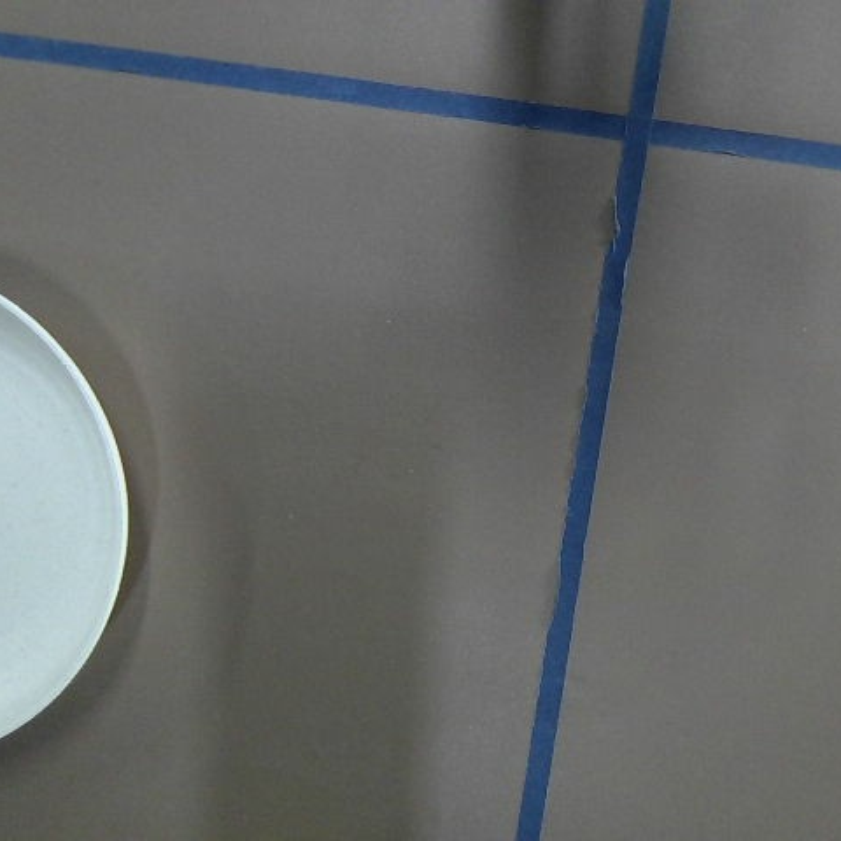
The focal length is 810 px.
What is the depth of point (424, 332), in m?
0.333
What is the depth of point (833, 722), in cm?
33.5
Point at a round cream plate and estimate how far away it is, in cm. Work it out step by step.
Pixel: (32, 498)
Edges: (32, 319), (32, 717)
Span in the image = 717 - 319 = 398 px
Actual span ~ 16.3 cm
Distance = focal length * actual span / span in the image = 810 * 16.3 / 398 = 33.2 cm
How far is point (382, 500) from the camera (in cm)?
33.8
